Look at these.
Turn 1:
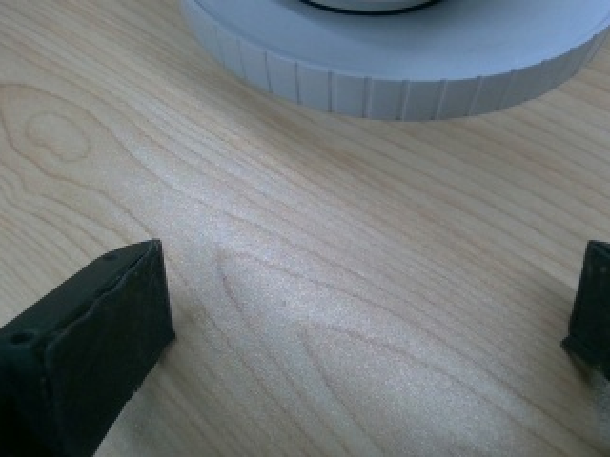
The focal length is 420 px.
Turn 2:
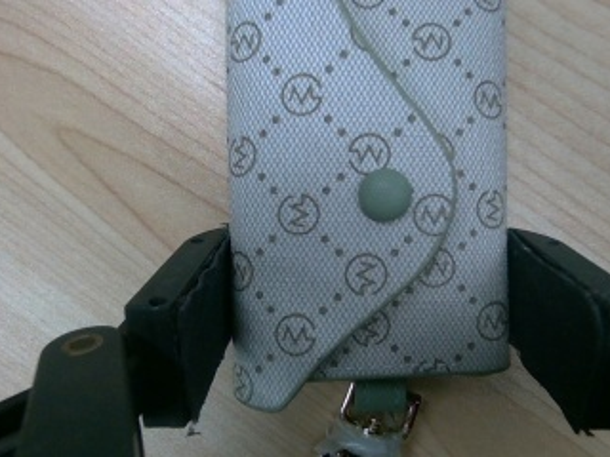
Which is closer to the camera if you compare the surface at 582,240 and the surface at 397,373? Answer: The surface at 397,373
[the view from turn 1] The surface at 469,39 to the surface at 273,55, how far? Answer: 6 cm
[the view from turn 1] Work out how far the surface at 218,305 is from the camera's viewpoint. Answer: 10 cm
